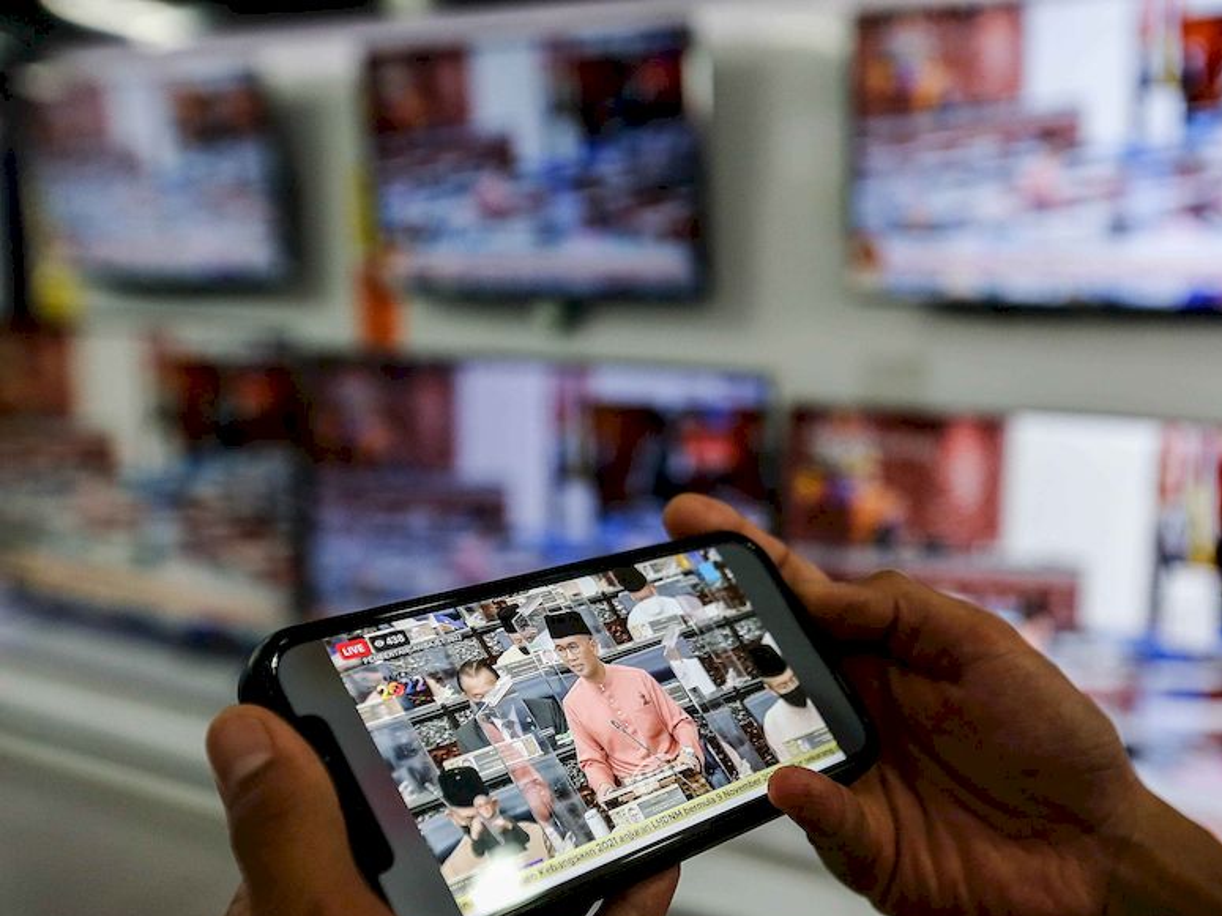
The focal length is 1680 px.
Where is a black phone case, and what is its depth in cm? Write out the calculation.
Location: (592, 883)
Endpoints: (242, 699), (875, 741)
Size in the image = √((875 - 242)² + (741 - 699)²) = 634 px
True size ≈ 15.2 cm
Depth = focal length × true size / size in the image = 1680 × 15.2 / 634 = 40.3 cm
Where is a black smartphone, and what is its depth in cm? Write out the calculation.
Location: (562, 727)
Endpoints: (330, 765), (841, 680)
Size in the image = √((841 - 330)² + (765 - 680)²) = 518 px
True size ≈ 13.2 cm
Depth = focal length × true size / size in the image = 1680 × 13.2 / 518 = 42.8 cm
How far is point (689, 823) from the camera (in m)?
0.43
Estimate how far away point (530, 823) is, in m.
0.41
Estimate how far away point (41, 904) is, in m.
0.43
